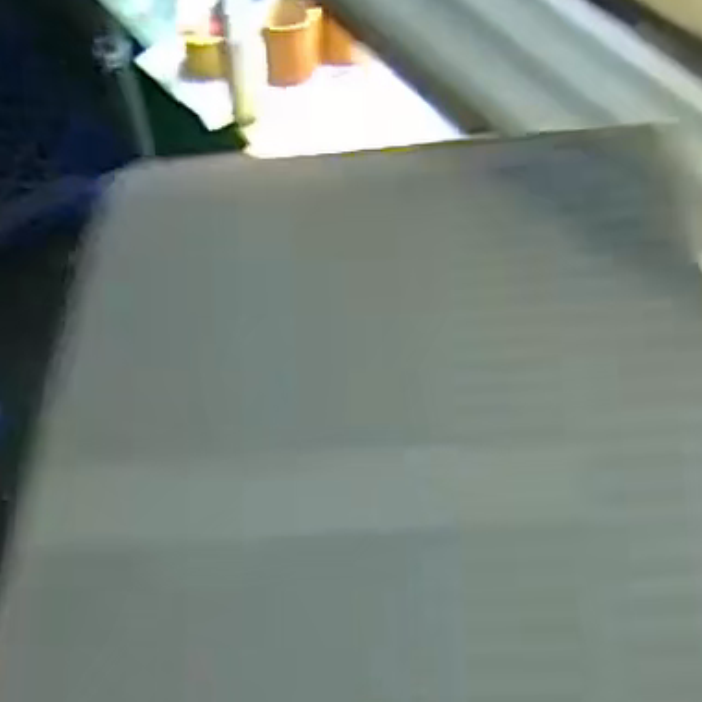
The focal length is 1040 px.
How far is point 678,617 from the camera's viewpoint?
0.508 metres

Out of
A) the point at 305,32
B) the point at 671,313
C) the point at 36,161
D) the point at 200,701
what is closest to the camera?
the point at 200,701

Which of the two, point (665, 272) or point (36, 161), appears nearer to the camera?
point (665, 272)

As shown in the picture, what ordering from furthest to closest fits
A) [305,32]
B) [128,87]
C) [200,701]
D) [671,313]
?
[128,87] → [305,32] → [671,313] → [200,701]

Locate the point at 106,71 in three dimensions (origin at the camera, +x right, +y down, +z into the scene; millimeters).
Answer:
(-427, -487, 1845)

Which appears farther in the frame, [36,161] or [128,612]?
[36,161]

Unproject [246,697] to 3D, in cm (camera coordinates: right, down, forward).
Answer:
(-5.0, 16.7, 49.6)

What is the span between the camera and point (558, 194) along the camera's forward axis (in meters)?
0.756

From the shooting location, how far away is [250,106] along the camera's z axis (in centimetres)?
141.9

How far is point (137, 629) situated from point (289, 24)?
3.487ft

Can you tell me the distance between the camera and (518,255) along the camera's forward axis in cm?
73.5

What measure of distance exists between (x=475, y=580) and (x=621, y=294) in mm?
267

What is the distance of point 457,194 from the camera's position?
0.748 metres

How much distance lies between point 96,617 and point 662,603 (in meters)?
0.283

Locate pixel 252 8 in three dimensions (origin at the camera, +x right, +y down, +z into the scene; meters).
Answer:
(-0.130, -0.453, 1.401)

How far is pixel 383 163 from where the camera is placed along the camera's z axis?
29.27 inches

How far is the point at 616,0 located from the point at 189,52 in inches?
35.88

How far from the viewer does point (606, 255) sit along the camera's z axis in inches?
29.02

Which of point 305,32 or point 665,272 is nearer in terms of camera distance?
point 665,272

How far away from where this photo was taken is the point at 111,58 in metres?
1.813

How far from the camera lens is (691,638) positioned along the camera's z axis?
0.496 m

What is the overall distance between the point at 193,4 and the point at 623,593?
1.262 metres

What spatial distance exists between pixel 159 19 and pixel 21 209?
0.836 m
